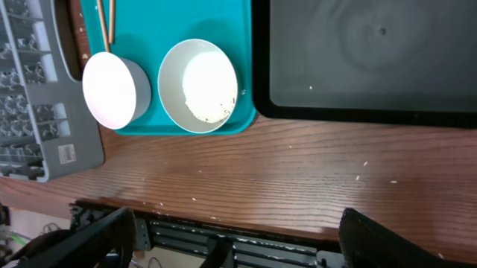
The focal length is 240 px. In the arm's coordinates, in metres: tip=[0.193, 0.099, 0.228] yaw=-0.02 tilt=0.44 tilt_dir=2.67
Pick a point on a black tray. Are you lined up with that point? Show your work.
Black tray: at (440, 108)
Going straight down, the gripper lands at: (309, 121)
Offset right in the picture ≈ 0.130 m
Offset up in the picture ≈ 0.024 m
Picture right, in the arm's axes = (cos(yaw), sin(yaw)) = (cos(-0.02), sin(-0.02)) = (1.000, -0.020)
Picture up, in the arm's axes = (-sin(yaw), cos(yaw)) = (0.020, 1.000)
Move = offset right · picture right + offset up · picture up = 0.130 · (1.000, -0.020) + 0.024 · (0.020, 1.000) = (0.130, 0.021) m
Target = tip + move = (0.193, 0.099) + (0.130, 0.021) = (0.323, 0.120) m
Distance to move = √(0.130² + 0.021²) = 0.132 m
Lined up (within 0.02 m)? 0.132 ≥ 0.02, so no
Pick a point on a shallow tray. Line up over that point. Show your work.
Shallow tray: at (156, 23)
Going straight down, the gripper lands at: (309, 121)
Offset right in the picture ≈ -0.237 m
Offset up in the picture ≈ 0.130 m
Picture right, in the arm's axes = (cos(yaw), sin(yaw)) = (cos(-0.02), sin(-0.02)) = (1.000, -0.020)
Picture up, in the arm's axes = (-sin(yaw), cos(yaw)) = (0.020, 1.000)
Move = offset right · picture right + offset up · picture up = -0.237 · (1.000, -0.020) + 0.130 · (0.020, 1.000) = (-0.234, 0.135) m
Target = tip + move = (0.193, 0.099) + (-0.234, 0.135) = (-0.041, 0.234) m
Distance to move = √((-0.234)² + 0.135²) = 0.270 m
Already lined up (within 0.02 m)? 0.270 ≥ 0.02, so no
